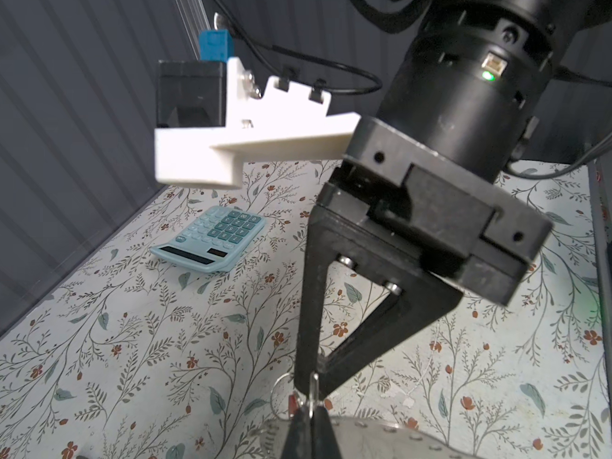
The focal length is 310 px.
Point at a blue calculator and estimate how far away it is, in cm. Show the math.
Position in the image: (205, 249)
Opposite edges: (180, 265), (255, 214)
Span in pixels = √((255 - 180)² + (265 - 214)²) = 91 px
Physical span ≈ 14.4 cm
Depth = focal length · physical span / span in pixels = 310 · 14.4 / 91 = 49.1 cm
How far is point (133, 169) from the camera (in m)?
0.62
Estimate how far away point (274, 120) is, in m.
0.13
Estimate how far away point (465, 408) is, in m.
0.29
